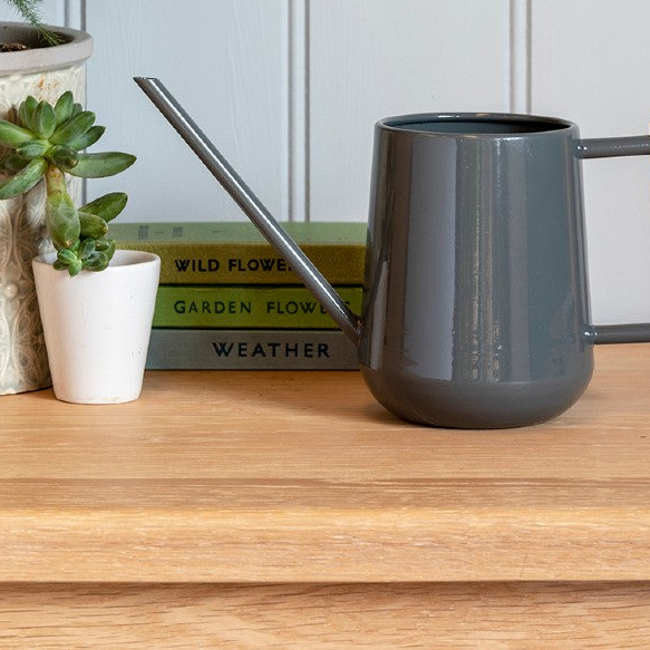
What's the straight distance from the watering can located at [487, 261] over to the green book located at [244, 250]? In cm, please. 17.5
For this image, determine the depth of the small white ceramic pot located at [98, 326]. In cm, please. 95.1
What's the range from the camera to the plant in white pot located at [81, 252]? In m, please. 0.944
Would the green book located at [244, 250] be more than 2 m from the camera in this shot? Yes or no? no
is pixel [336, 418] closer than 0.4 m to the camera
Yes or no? no
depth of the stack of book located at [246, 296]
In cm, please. 102.2
